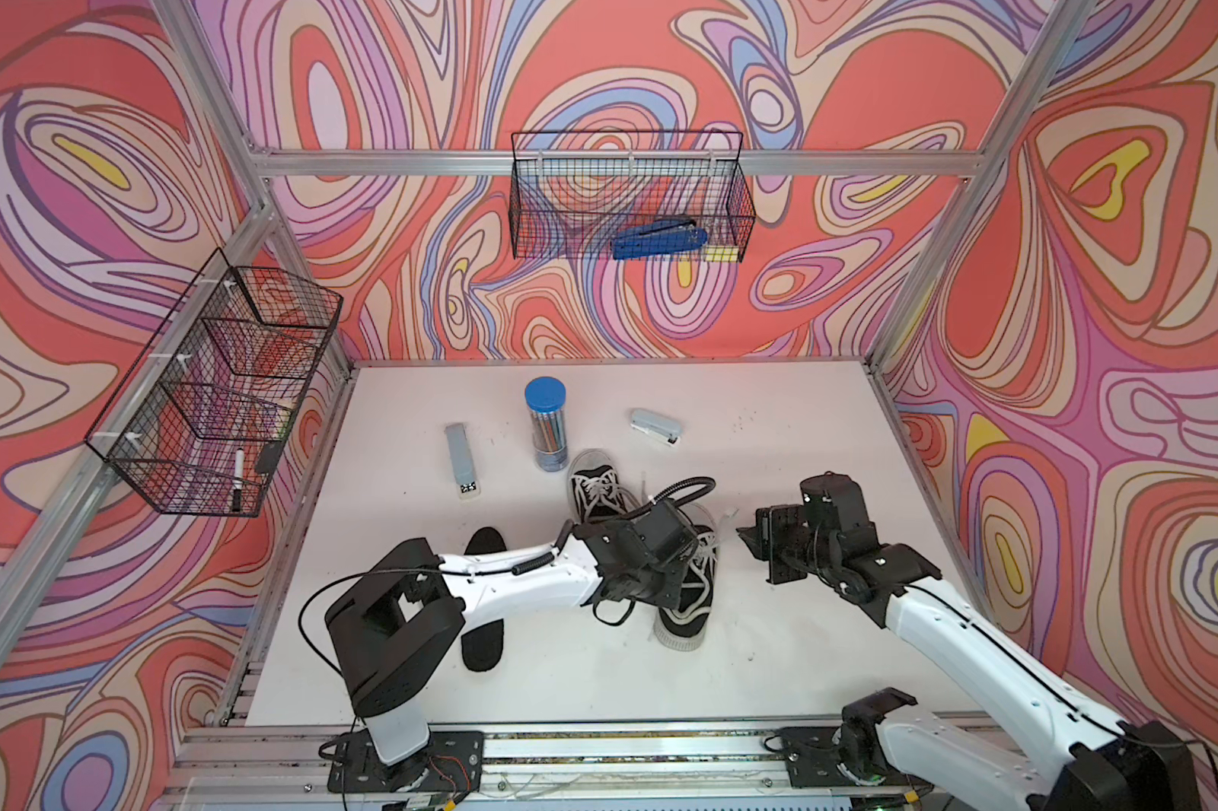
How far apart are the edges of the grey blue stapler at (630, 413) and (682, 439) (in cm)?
11.4
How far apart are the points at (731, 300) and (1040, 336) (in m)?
0.51
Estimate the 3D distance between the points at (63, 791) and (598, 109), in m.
1.09
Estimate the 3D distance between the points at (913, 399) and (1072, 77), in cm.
56.6
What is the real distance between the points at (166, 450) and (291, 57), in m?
0.58
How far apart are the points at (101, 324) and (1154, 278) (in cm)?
122.4
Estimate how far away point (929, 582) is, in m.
0.56
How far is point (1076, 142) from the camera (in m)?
0.76
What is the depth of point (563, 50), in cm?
81.5
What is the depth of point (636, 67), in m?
0.84
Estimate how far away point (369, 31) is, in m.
0.79
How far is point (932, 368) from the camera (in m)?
1.08
